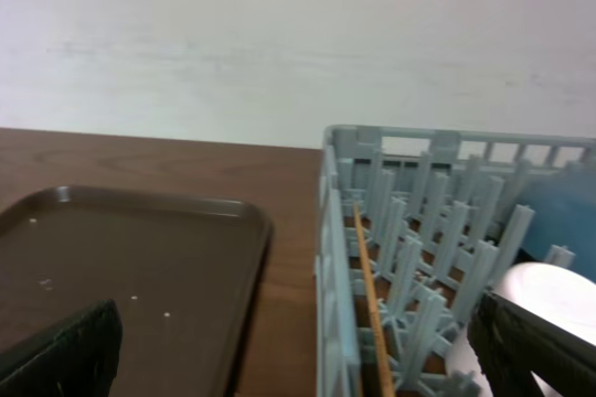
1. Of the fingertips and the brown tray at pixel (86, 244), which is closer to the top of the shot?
the brown tray at pixel (86, 244)
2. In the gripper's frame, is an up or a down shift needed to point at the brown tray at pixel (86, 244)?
down
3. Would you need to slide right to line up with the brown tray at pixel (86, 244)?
nope
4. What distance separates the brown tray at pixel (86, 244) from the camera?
approximately 376 millimetres
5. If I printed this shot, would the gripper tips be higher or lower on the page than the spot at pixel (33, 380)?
higher
